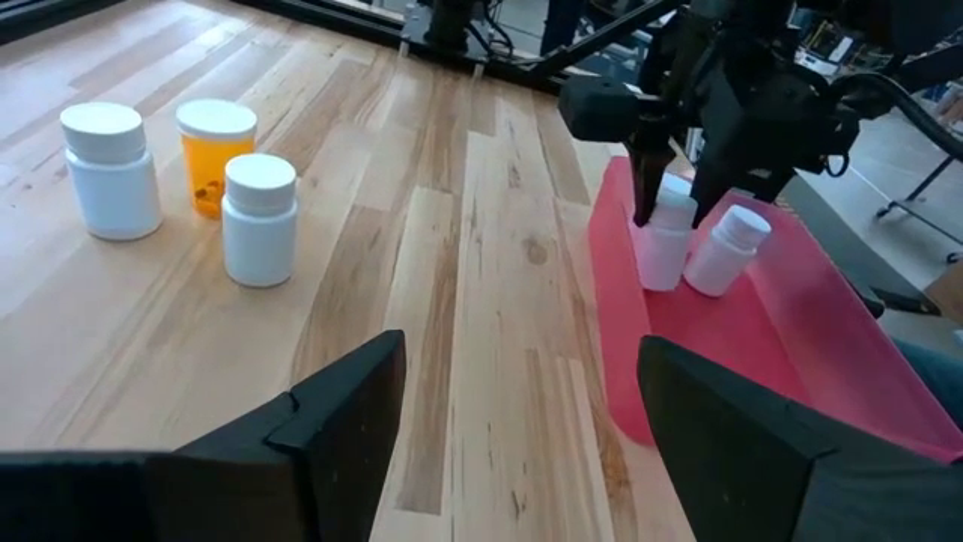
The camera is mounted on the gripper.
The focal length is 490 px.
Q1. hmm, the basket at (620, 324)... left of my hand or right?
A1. right

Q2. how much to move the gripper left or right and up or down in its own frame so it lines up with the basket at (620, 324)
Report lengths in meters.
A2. You'd move 0.075 meters right and 0.080 meters down.

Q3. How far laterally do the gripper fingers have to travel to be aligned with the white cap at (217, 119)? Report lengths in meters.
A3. 0.176 meters left, roughly.

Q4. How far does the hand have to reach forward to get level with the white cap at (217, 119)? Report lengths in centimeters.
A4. Estimated 21.7 centimeters.

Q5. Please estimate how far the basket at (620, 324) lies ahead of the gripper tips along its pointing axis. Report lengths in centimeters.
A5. Roughly 18.4 centimeters ahead of the tips.

